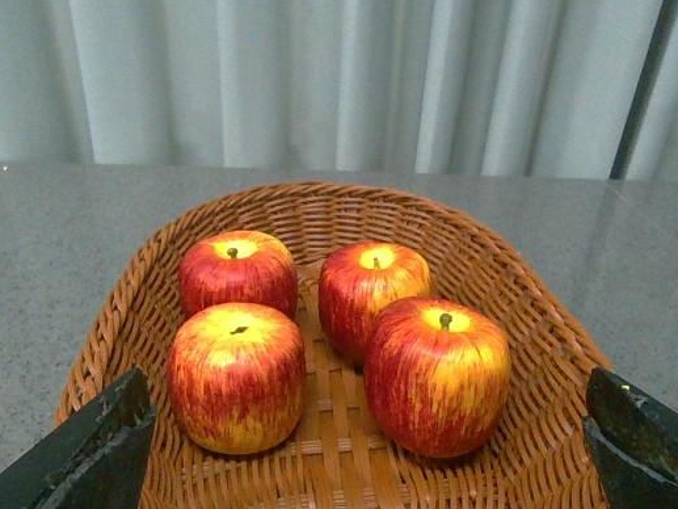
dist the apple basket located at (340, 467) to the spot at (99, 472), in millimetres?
approx. 193mm
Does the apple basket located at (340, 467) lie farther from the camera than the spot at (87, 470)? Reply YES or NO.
YES
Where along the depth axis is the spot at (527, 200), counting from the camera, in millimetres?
approx. 597mm
